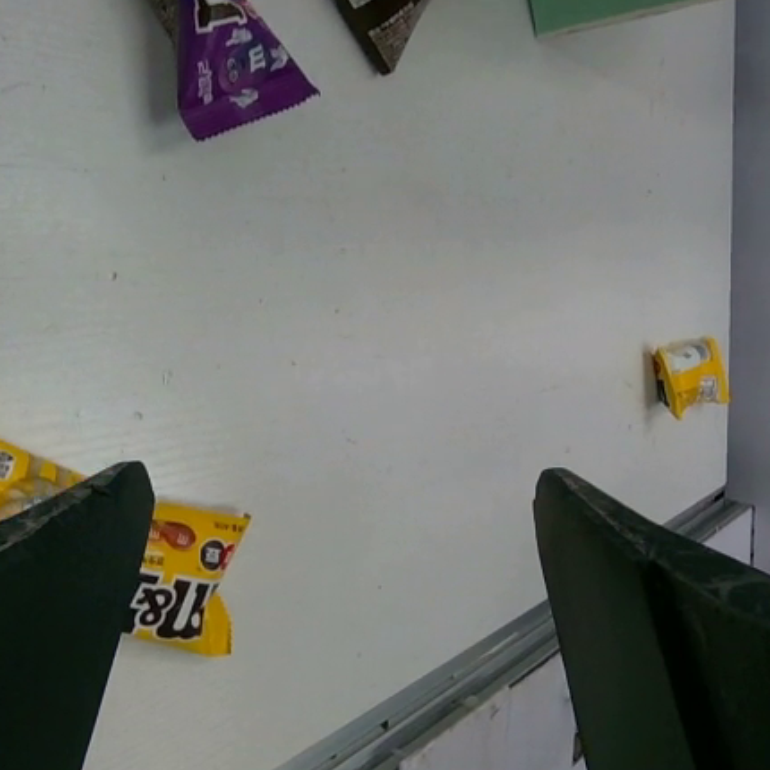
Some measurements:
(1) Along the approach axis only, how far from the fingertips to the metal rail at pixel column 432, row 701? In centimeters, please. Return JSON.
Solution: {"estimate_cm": 5.1}
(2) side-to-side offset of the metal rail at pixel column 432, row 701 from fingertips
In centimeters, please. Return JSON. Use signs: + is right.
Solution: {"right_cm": 4.7}
